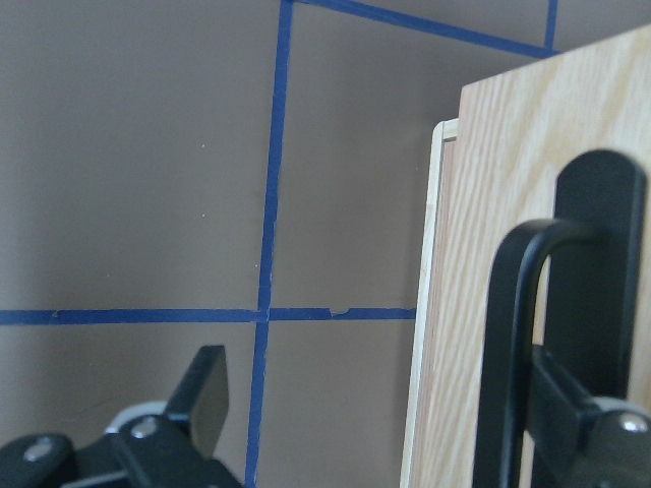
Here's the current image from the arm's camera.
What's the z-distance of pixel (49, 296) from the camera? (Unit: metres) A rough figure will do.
About 0.31 metres.
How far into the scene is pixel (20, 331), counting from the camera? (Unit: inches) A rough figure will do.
12 inches or so.
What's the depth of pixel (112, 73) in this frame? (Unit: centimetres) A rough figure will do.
Pixel (112, 73) sits about 31 centimetres away.
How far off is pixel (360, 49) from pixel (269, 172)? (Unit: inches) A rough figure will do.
About 5 inches.
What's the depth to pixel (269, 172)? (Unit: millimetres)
Estimated at 352 millimetres.
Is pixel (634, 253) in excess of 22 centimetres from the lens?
no
